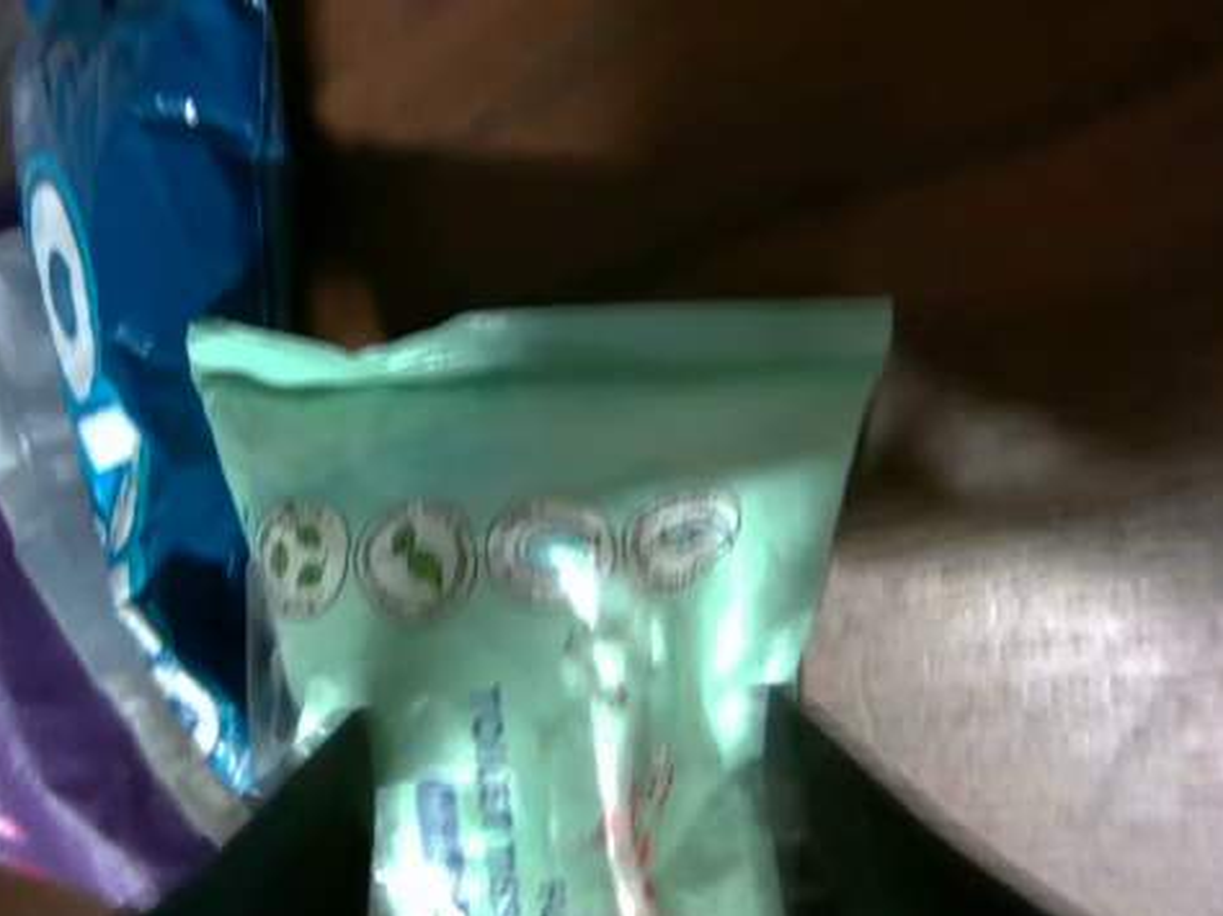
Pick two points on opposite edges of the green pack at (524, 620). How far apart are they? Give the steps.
Physical span: about 6.3 cm
Endpoints: (254, 626), (814, 614)
Span in the image = sqrt((814 - 254)^2 + (626 - 614)^2) = 560 px
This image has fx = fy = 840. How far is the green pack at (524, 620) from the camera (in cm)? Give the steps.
Depth = focal length * physical span / span in the image = 840 * 6.3 / 560 = 9.4 cm
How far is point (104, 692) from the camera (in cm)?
14.5
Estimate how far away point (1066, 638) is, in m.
0.10
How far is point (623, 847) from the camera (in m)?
0.09
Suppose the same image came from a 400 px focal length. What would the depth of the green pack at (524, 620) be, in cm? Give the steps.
Depth = focal length * physical span / span in the image = 400 * 6.3 / 560 = 4.5 cm
